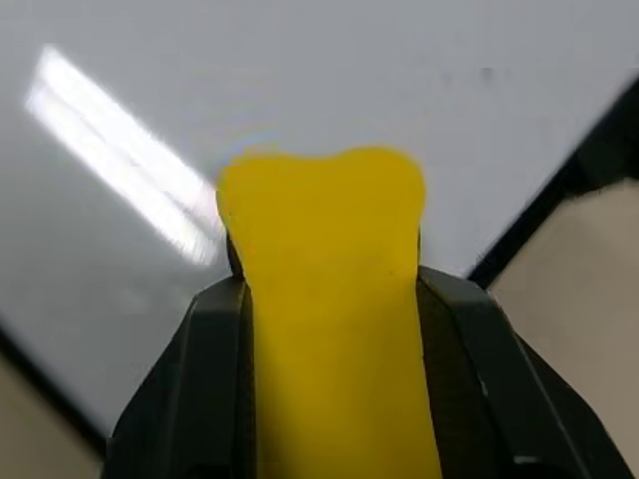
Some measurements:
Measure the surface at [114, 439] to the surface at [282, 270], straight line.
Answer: approx. 3.9 cm
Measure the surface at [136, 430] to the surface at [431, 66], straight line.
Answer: approx. 9.6 cm
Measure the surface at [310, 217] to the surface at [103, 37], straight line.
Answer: approx. 6.2 cm
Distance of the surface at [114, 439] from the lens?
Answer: approx. 6.4 cm
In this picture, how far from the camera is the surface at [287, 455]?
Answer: approx. 8.6 cm
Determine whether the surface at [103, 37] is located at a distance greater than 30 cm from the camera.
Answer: no
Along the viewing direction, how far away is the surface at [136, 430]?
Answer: approx. 6.5 cm
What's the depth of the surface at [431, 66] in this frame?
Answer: approx. 12.9 cm
